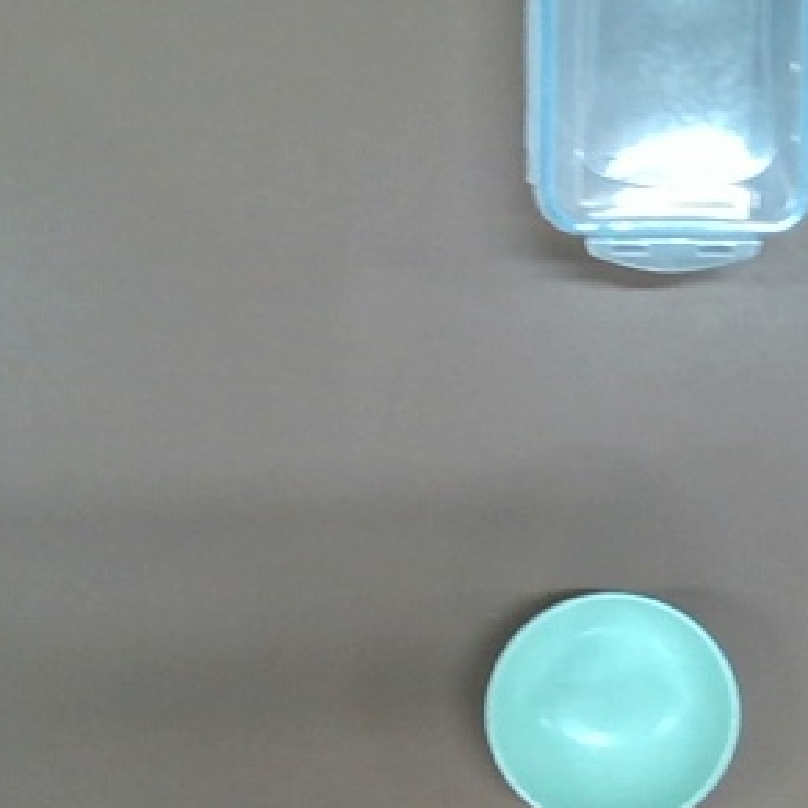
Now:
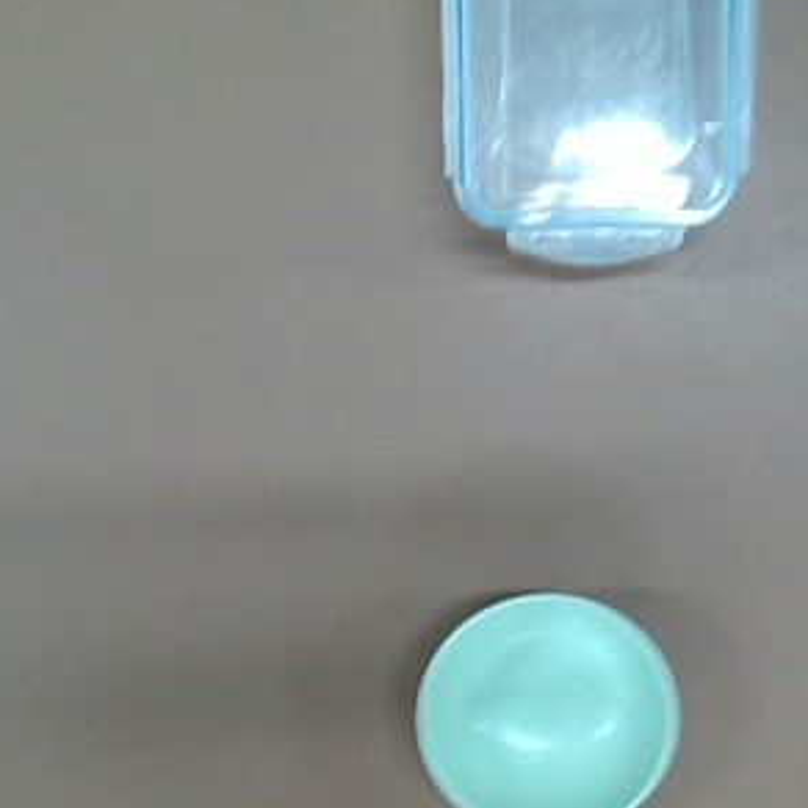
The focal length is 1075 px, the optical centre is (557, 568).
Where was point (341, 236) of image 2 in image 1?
[419, 241]
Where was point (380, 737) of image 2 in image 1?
[444, 731]
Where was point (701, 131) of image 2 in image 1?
[780, 145]
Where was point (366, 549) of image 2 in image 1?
[435, 546]
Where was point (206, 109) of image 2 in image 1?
[290, 116]
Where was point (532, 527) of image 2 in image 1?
[598, 527]
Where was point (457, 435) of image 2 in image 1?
[527, 437]
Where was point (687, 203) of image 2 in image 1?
[764, 213]
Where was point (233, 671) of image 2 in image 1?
[302, 664]
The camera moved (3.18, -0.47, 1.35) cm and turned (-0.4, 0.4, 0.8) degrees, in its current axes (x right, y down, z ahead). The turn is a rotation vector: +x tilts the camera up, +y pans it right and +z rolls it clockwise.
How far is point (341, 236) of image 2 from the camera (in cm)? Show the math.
Same point in image 1: (419, 241)
Lens distortion: small
Without the rotation = (419, 241) rotated by (0.4, -0.4, -0.8) degrees = (406, 234)
Disparity in x = 406 − 341 = 65 px
Pixels from centre = 406 − 557 = -151 px
Depth = (focal length × move right − pixels from centre × move ahead) / disparity = (1075 × 3.18 − (-151) × 1.35) / 65 = (3418.5 − (-203.85)) / 65 = 3622.35 / 65 = 55.7 cm
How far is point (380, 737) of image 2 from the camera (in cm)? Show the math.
Same point in image 1: (444, 731)
Lens distortion: small
Without the rotation = (444, 731) rotated by (0.4, -0.4, -0.8) degrees = (439, 725)
Disparity in x = 439 − 380 = 59 px
Pixels from centre = 439 − 557 = -118 px
Depth = (focal length × move right − pixels from centre × move ahead) / disparity = (1075 × 3.18 − (-118) × 1.35) / 59 = (3418.5 − (-159.3)) / 59 = 3577.8 / 59 = 60.6 cm
